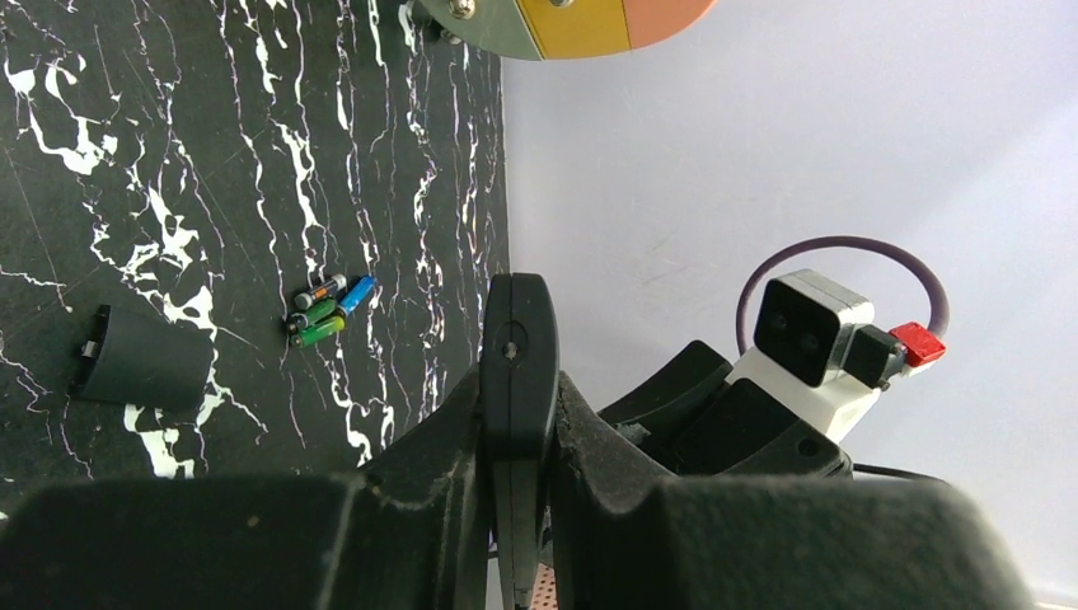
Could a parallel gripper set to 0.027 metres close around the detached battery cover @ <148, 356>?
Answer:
no
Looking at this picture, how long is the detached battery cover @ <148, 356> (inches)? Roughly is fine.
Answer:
That's around 2 inches.
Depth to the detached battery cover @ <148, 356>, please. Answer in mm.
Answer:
About 239 millimetres.
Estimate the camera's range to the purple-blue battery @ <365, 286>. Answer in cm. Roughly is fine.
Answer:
Approximately 40 centimetres.
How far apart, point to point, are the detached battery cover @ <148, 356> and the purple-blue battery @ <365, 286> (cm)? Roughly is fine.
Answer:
Around 17 centimetres.
